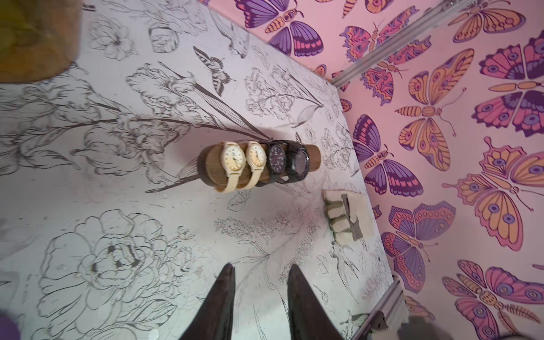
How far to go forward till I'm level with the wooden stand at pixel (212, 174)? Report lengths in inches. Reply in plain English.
The forward distance from the fingertips along the tool axis to the wooden stand at pixel (212, 174) is 5.0 inches.
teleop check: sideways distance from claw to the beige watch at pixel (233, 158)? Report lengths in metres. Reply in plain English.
The lateral move that lines the hand up with the beige watch at pixel (233, 158) is 0.036 metres to the left.
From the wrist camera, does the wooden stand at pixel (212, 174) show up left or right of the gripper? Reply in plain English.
Measured against the claw, the wooden stand at pixel (212, 174) lies left.
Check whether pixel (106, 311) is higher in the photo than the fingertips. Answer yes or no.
No.
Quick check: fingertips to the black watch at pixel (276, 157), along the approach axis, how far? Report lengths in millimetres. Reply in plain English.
In the gripper's forward direction, the gap from the tips to the black watch at pixel (276, 157) measures 195 millimetres.
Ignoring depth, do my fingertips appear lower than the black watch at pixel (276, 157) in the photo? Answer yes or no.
Yes.
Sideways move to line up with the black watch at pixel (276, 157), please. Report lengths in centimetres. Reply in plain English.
To line the gripper up with the black watch at pixel (276, 157), it needs to move 2.0 centimetres to the right.
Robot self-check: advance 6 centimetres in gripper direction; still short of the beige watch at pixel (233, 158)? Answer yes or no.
Yes
